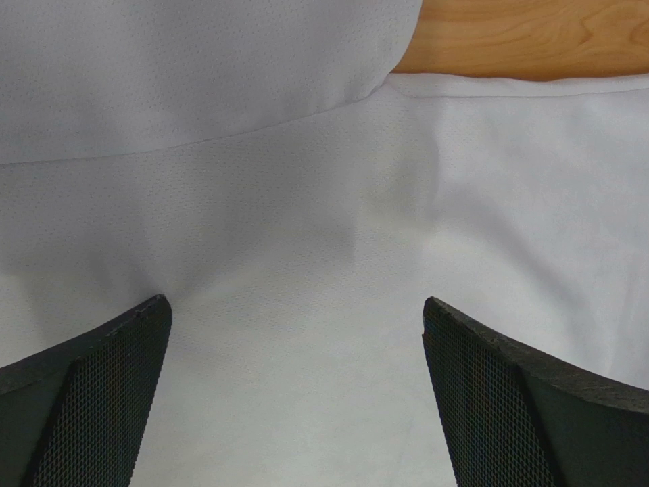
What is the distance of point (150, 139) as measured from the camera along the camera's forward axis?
0.127 m

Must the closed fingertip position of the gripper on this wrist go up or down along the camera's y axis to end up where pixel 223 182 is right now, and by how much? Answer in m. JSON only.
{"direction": "up", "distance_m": 0.040}

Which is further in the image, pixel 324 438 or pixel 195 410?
pixel 324 438

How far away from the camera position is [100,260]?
0.133m

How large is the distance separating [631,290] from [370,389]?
0.187 m

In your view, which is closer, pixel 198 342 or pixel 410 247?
pixel 198 342

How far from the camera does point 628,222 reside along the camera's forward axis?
25.2 centimetres

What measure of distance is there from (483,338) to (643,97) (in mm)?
186

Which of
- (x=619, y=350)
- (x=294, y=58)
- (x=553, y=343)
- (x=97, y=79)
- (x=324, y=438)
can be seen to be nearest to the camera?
(x=97, y=79)

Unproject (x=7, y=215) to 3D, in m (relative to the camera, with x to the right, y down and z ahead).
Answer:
(-0.090, -0.008, 0.117)

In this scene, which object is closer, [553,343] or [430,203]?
[430,203]

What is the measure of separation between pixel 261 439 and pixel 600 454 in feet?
0.514

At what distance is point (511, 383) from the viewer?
8.7 centimetres

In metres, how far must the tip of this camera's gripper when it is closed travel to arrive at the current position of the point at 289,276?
0.020

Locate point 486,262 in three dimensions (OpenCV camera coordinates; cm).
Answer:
(7.7, 0.9, 21.3)

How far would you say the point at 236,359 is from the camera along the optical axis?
6.70 inches

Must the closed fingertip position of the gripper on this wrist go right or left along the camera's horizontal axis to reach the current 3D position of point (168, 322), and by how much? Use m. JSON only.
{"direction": "left", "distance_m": 0.041}

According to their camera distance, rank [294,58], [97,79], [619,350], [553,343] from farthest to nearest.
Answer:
[619,350] → [553,343] → [294,58] → [97,79]

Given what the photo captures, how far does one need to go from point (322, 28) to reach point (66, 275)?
11.1 cm

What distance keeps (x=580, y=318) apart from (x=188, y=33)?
0.859 ft

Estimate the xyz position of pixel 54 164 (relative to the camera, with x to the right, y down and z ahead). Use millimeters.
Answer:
(-76, -22, 118)

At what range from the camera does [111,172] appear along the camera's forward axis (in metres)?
0.126

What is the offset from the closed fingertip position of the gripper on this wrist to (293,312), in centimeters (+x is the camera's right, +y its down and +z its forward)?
(-0.2, 0.7, 2.5)

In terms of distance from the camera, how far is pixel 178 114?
0.421 ft

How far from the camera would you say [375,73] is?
5.98 inches

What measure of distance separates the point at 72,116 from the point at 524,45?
164 millimetres

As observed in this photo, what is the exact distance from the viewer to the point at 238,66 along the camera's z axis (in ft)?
0.430
